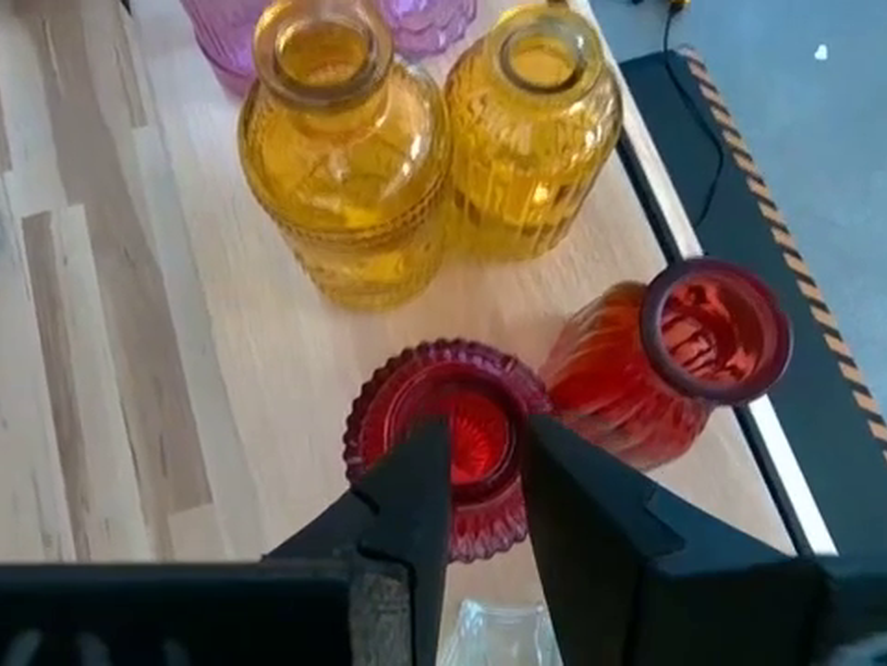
The red vase @ (673, 350) stays put; if you carried the yellow vase @ (344, 126) there, would you move it right or left across the image?
Answer: Right.
Determine whether a 100 mm forward translation of the gripper leaves the fingertips short of the point level with the yellow vase @ (344, 126). Yes or no?
Answer: No.
For moving the red vase @ (673, 350) to the yellow vase @ (344, 126), state the direction in the image: up or down.
Answer: Up.
